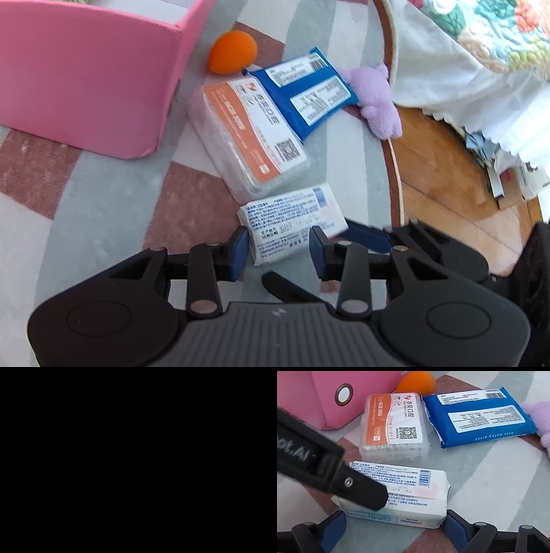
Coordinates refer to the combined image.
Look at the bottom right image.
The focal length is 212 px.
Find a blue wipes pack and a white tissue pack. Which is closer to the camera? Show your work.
Blue wipes pack: at (480, 417), depth ≈ 21.0 cm
White tissue pack: at (402, 493), depth ≈ 13.5 cm
Depths: 13.5 < 21.0
Closer to the camera: white tissue pack
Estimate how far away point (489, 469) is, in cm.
19.0
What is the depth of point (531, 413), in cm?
21.1
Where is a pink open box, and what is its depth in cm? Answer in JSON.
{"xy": [327, 383], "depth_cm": 18.7}
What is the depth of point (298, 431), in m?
0.063
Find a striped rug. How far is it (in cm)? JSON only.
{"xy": [493, 491], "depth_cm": 17.5}
